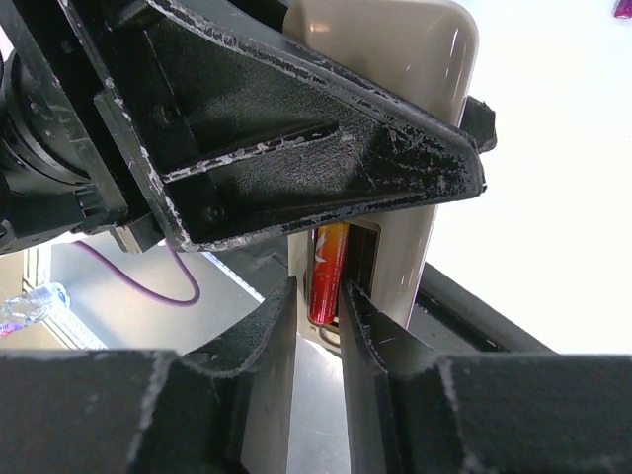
depth at the point at (351, 184):
4.0 in
closer one (the point at (455, 123), the point at (49, 375)):
the point at (49, 375)
the point at (302, 381) compared to the point at (71, 245), nearer:
the point at (302, 381)
